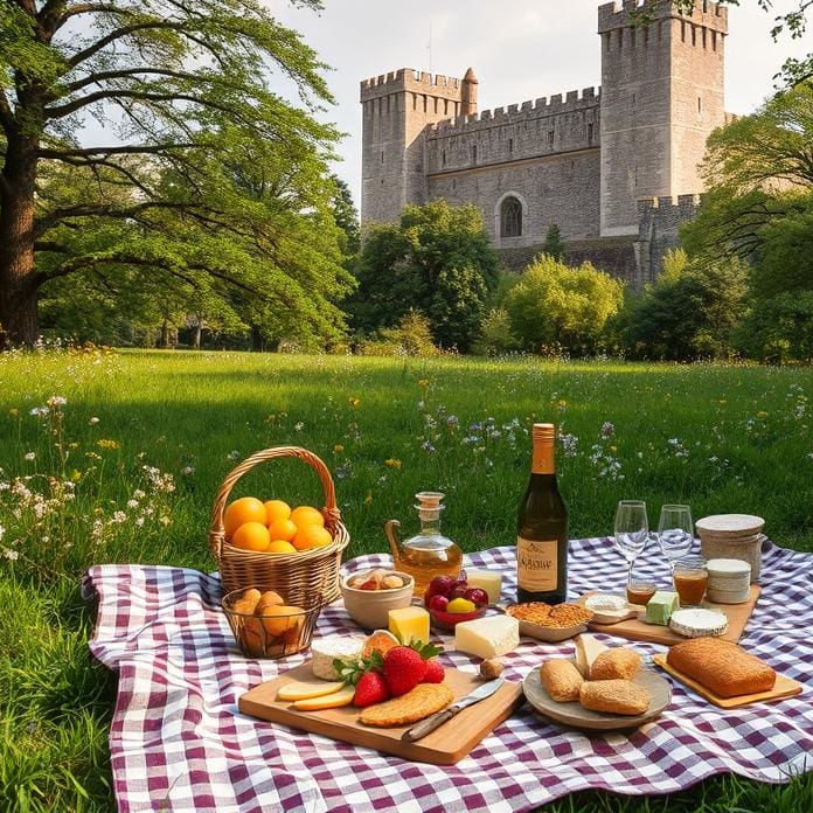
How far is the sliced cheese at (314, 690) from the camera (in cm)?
224.8
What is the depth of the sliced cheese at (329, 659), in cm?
232.0
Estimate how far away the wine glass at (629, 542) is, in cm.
296.3
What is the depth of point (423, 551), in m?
2.988
